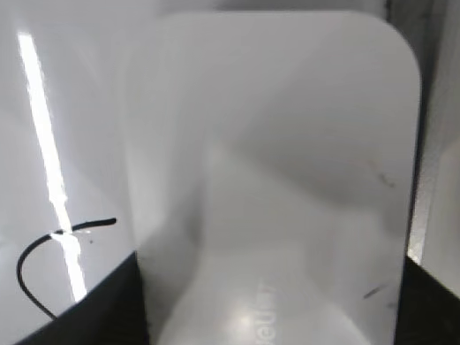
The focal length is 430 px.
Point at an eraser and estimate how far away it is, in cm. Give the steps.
Location: (270, 210)
Opposite edges: (131, 212), (408, 212)
Size in the image = 408 - 131 = 277 px
Physical size ≈ 5.9 cm
Distance = focal length × physical size / size in the image = 430 × 5.9 / 277 = 9.2 cm
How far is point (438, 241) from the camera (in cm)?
14.6
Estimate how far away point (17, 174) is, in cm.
14.2
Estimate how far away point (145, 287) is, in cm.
10.1
